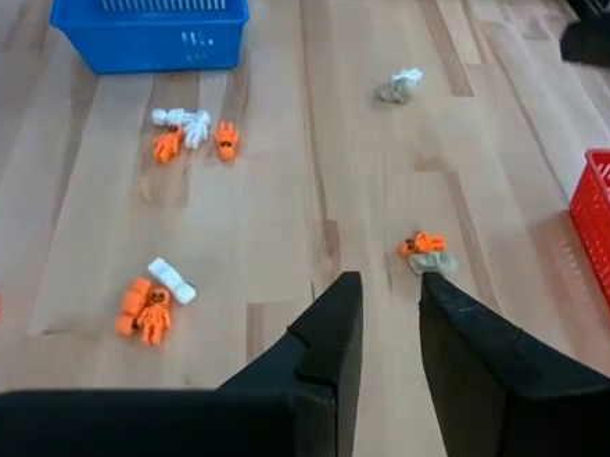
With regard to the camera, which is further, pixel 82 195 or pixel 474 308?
pixel 82 195

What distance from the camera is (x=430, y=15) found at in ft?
1.667

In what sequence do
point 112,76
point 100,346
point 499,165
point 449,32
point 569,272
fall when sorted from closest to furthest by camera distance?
point 100,346 → point 569,272 → point 499,165 → point 112,76 → point 449,32

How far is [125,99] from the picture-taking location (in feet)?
1.339

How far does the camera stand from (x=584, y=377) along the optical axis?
0.058 metres

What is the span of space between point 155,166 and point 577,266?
33.7 cm

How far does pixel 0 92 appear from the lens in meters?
0.406

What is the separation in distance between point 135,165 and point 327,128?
0.159 metres

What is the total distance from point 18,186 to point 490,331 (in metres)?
0.371

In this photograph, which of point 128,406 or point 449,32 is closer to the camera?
point 128,406

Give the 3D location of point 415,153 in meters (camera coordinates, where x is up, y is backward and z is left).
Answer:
(0.066, -0.387, -0.096)

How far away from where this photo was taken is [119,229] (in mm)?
335

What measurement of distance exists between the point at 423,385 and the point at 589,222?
0.602 feet

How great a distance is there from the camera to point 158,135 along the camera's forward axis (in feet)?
1.261

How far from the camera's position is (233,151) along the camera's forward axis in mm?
373

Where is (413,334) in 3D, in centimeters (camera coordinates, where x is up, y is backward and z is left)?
(-7.1, -29.7, -7.3)

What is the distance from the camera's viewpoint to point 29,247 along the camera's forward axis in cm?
32.5

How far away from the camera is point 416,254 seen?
317mm

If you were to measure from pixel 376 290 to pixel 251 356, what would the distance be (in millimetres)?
94

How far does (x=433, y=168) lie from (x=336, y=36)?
0.196 metres

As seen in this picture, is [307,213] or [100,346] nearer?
[100,346]

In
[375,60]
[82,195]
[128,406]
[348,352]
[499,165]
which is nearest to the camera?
[128,406]

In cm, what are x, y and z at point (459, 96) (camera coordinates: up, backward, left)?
(13.1, -43.1, -15.3)
